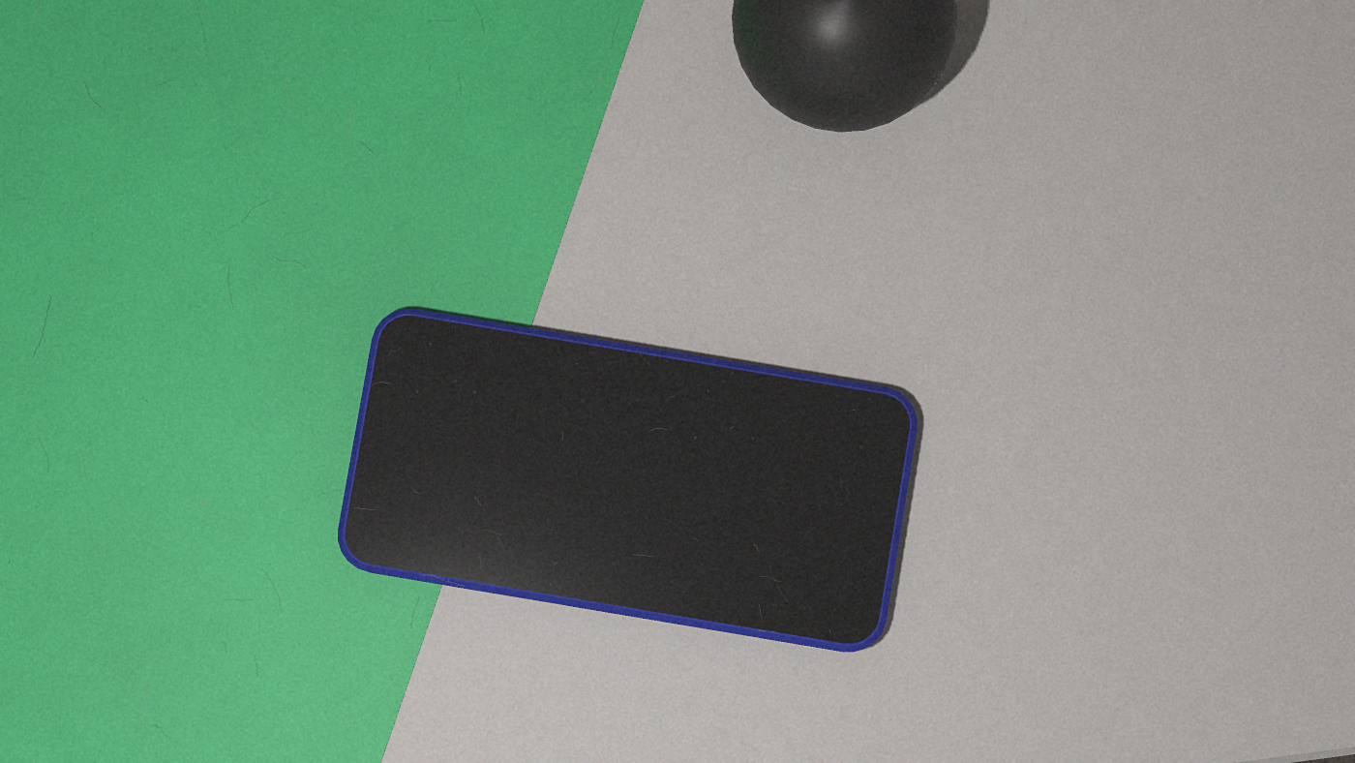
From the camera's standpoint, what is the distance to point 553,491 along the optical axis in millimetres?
818

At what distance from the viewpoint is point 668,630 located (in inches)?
32.41

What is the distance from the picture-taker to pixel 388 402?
2.691 ft

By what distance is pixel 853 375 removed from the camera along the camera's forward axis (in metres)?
0.830

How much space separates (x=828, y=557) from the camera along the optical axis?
2.676 feet

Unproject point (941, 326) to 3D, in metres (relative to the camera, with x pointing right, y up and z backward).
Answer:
(0.068, 0.014, -0.831)

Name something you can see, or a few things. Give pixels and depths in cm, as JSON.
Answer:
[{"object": "phone", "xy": [628, 480], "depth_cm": 81.8}]

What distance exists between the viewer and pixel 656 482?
818 mm

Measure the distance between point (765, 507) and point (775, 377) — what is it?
0.110 ft

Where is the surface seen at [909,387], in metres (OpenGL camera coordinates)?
(0.060, -0.002, -0.829)

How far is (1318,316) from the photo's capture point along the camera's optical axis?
2.726ft

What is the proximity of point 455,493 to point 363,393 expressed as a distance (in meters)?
0.035

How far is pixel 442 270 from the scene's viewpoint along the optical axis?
2.729 ft

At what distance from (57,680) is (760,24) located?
24.4 centimetres

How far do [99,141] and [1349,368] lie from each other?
1.078ft
